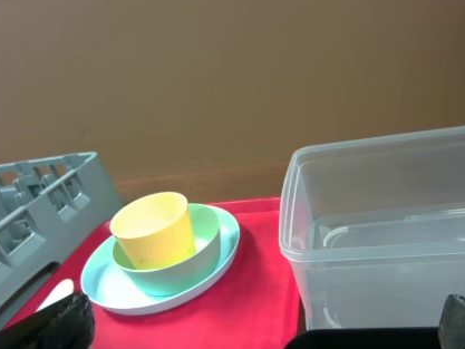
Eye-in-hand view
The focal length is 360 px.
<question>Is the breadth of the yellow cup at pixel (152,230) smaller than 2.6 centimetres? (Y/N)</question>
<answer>N.</answer>
